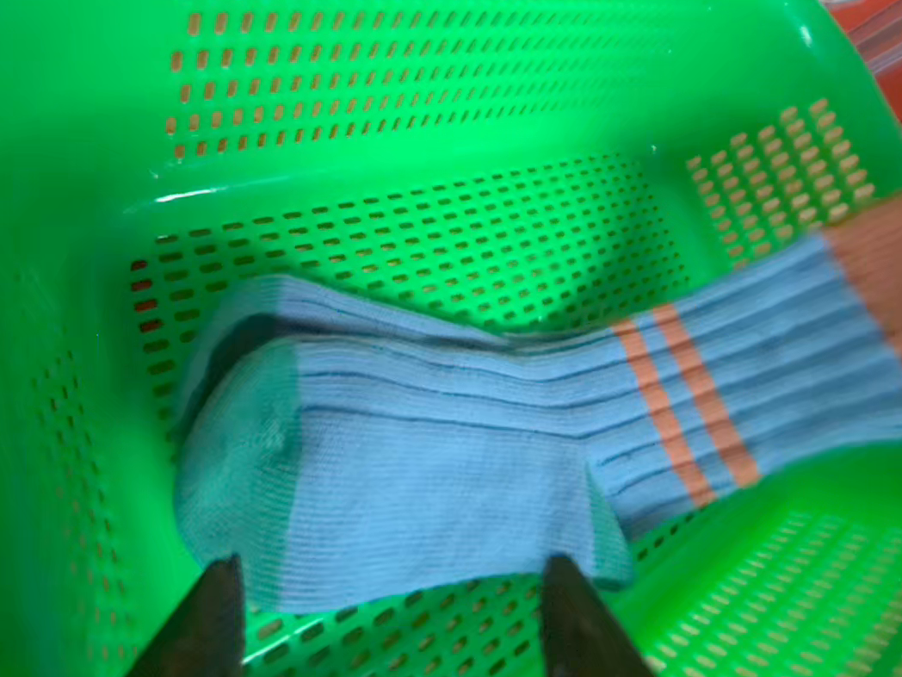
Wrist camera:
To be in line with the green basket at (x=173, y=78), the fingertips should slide 5.7cm left.
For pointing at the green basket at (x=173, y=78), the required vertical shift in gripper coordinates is up.
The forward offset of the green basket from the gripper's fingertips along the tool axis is 10.2cm.
